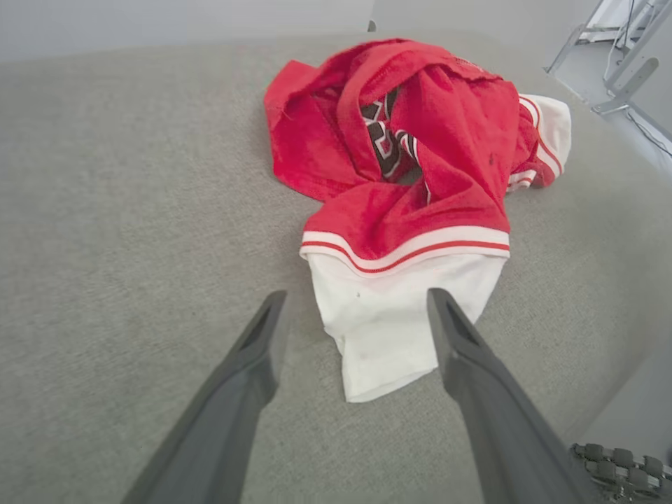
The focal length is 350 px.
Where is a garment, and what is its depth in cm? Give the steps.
Position in the image: (398, 109)
Edge pixels: (389, 40), (477, 317)
Span in the image = √((477 - 389)² + (317 - 40)²) = 291 px
Actual span ≈ 20.1 cm
Depth = focal length · actual span / span in the image = 350 · 20.1 / 291 = 24.2 cm
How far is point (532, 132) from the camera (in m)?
0.320
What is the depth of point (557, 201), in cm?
34.0
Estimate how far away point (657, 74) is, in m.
1.270
